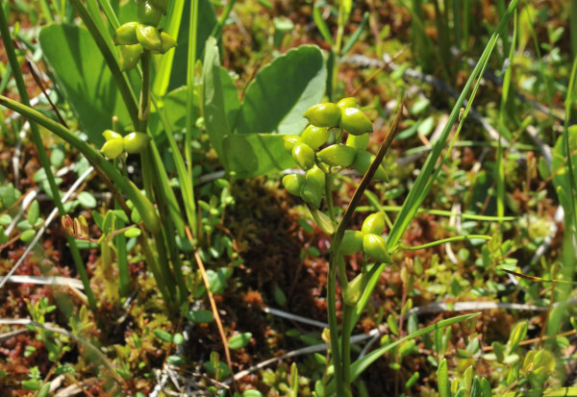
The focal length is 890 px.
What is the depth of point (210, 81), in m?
0.21
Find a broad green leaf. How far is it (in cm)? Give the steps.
Location: (214, 99)
Edge pixels: (209, 37), (225, 166)
Size in pixels = √((225 − 209)² + (166 − 37)²) = 130 px
Physical size ≈ 3.1 cm
Depth = focal length × physical size ÷ size in pixels = 890 × 3.1 ÷ 130 = 21.2 cm
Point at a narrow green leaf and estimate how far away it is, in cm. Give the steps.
Location: (387, 348)
Edge pixels: (327, 386), (477, 313)
Size in pixels = √((477 − 327)² + (386 − 313)²) = 167 px
Physical size ≈ 3.6 cm
Depth = focal length × physical size ÷ size in pixels = 890 × 3.6 ÷ 167 = 19.2 cm
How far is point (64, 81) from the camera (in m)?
0.22
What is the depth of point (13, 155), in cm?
25.2
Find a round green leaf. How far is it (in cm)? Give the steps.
Location: (284, 92)
Edge pixels: (246, 133), (321, 53)
Size in pixels = √((321 − 246)² + (133 − 53)²) = 110 px
Physical size ≈ 2.9 cm
Depth = focal length × physical size ÷ size in pixels = 890 × 2.9 ÷ 110 = 23.5 cm
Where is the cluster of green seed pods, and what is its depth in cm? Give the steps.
Location: (329, 153)
Edge pixels: (294, 194), (358, 109)
Size in pixels = √((358 − 294)² + (194 − 109)²) = 106 px
Physical size ≈ 1.9 cm
Depth = focal length × physical size ÷ size in pixels = 890 × 1.9 ÷ 106 = 16.0 cm
